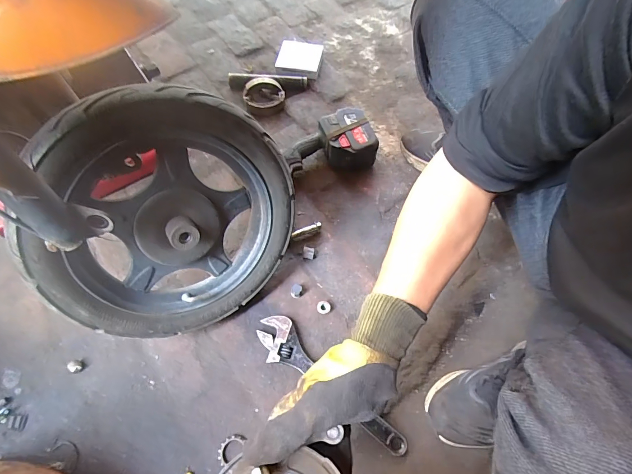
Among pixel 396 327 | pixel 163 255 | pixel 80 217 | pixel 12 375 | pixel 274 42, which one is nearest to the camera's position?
pixel 396 327

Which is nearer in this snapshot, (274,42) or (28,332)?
(28,332)

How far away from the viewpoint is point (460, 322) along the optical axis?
0.615 meters

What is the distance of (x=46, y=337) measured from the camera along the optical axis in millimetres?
577

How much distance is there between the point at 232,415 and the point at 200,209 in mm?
318

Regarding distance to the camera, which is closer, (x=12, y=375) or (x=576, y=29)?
(x=576, y=29)

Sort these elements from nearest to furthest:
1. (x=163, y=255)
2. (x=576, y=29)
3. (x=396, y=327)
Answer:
(x=576, y=29), (x=396, y=327), (x=163, y=255)

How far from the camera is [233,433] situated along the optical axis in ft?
1.697

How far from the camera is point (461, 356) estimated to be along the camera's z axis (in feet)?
1.940

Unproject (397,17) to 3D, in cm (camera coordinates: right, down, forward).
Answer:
(25.2, -67.7, 106.1)

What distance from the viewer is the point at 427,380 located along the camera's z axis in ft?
1.871

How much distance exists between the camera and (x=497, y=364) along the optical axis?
1.696 ft

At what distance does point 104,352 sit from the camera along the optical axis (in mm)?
567

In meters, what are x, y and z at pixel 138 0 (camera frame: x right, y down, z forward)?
(-0.142, -0.189, 0.275)

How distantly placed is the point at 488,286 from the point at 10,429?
811mm

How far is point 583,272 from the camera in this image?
29.2 cm

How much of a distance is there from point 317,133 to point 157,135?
39.1cm

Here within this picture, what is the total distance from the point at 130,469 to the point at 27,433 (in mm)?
165

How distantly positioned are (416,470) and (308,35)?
1.091 meters

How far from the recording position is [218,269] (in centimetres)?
54.8

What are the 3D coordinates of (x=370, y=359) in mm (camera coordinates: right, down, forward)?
(49, 109, 307)

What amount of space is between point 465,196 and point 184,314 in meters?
0.426

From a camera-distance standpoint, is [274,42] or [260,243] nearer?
[260,243]
